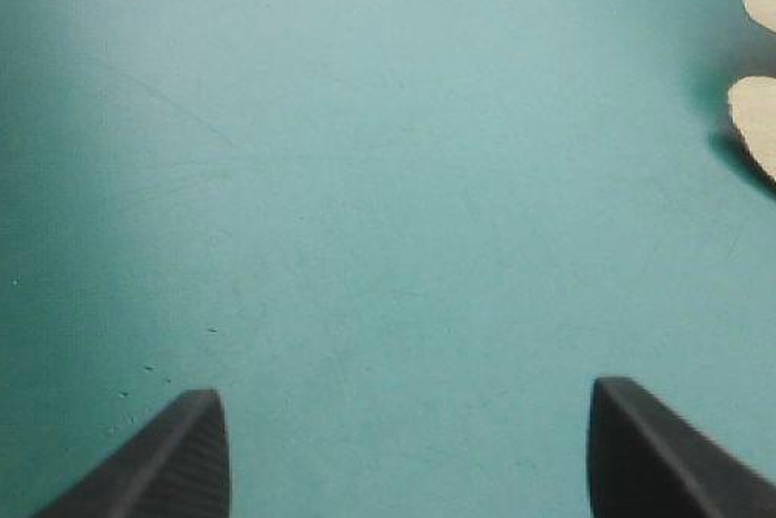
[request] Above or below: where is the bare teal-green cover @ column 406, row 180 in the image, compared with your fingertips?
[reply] In the image, the bare teal-green cover @ column 406, row 180 is above the fingertips.
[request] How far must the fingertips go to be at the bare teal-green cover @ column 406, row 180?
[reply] Right now, the bare teal-green cover @ column 406, row 180 is 27.6cm from the gripper tips.
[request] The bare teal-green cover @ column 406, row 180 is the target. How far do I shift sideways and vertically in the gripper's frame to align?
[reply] To center the bare teal-green cover @ column 406, row 180 on the tool axis, the gripper moves 0.4cm to the right and 3.9cm down.
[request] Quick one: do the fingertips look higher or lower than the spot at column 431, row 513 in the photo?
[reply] In the photo, the fingertips appear higher than the spot at column 431, row 513.
